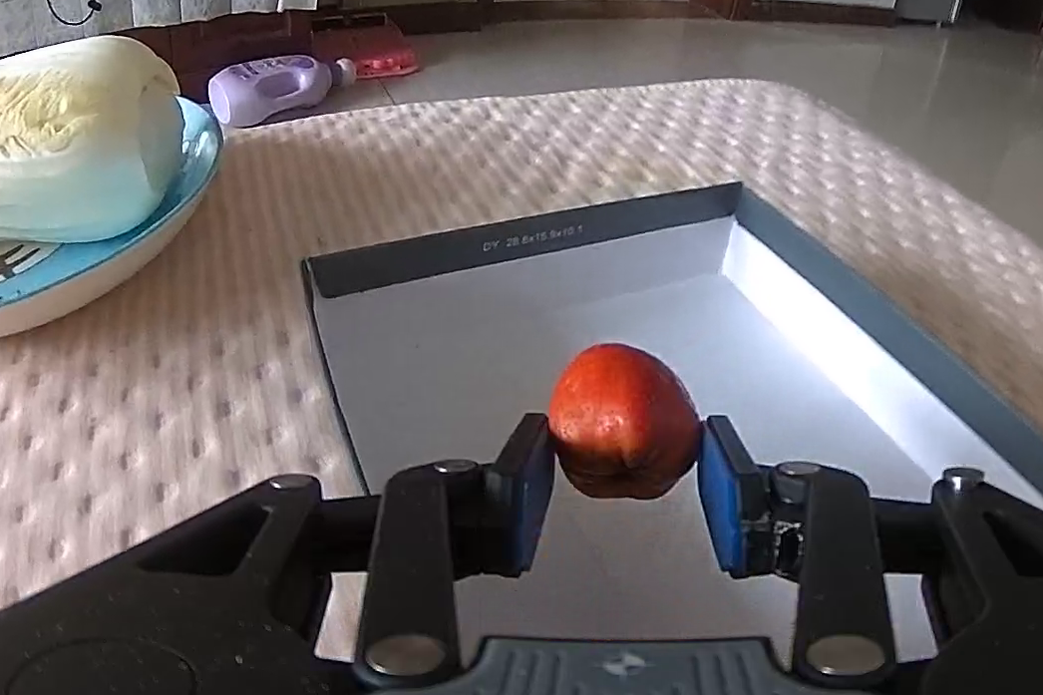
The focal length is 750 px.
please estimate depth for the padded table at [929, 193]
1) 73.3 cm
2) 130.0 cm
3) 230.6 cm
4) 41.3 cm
4) 41.3 cm
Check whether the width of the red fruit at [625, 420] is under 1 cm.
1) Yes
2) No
2) No
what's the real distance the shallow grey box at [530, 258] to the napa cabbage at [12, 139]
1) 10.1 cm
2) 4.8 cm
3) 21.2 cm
3) 21.2 cm
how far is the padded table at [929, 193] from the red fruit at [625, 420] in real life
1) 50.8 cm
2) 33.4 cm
2) 33.4 cm
